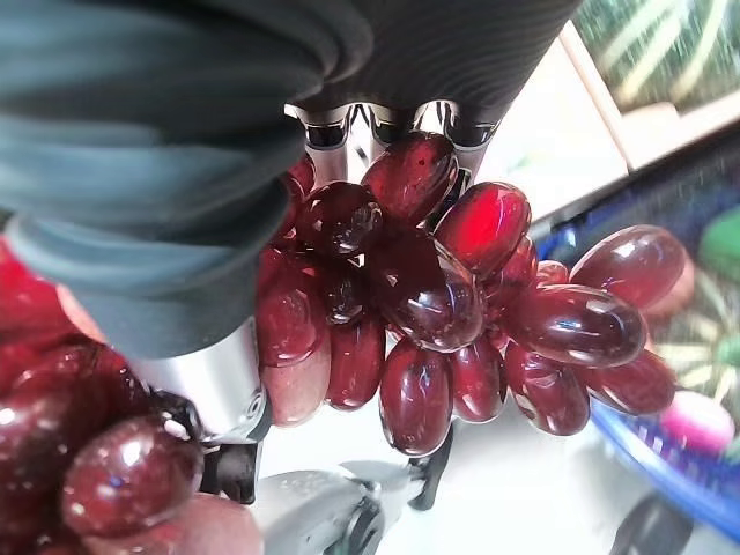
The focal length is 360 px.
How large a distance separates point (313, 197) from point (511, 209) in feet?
0.169

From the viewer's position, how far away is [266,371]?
0.292ft

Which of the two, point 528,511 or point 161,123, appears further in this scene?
point 528,511

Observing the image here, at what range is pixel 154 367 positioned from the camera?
0.241 ft

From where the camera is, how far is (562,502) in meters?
0.647

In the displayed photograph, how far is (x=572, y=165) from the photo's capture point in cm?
36.1

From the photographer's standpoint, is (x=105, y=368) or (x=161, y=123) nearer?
(x=161, y=123)

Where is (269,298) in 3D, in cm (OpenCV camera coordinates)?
(-1.9, 0.1, 8.0)

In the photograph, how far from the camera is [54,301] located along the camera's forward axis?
0.080 m

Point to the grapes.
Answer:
(439, 290)

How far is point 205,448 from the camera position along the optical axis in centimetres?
9.0

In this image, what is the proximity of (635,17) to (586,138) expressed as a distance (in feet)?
0.329

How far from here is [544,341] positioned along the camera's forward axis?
0.095 meters

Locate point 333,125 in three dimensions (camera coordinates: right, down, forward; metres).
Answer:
(-0.007, -0.055, 0.119)

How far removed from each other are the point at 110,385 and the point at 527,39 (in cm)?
11.3

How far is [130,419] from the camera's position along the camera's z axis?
0.265 ft

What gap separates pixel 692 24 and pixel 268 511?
1.765 feet

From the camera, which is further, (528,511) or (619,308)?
(528,511)
